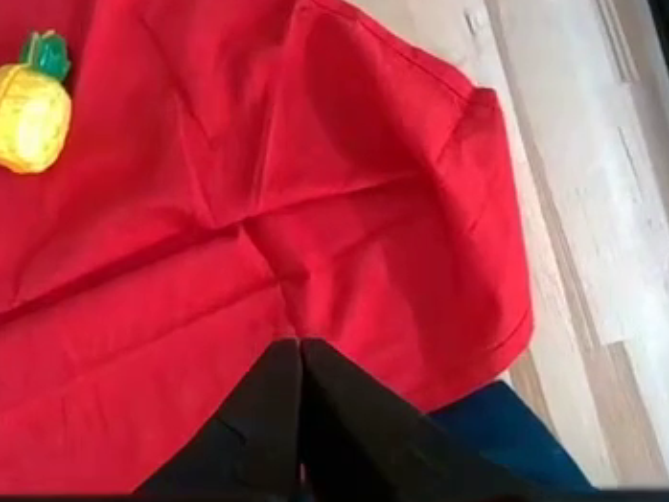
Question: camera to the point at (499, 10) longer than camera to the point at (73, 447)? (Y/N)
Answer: Y.

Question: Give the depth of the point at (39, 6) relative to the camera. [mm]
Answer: 335 mm.

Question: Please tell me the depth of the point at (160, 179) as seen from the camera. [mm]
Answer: 329 mm.

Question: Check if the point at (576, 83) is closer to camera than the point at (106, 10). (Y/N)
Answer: N.

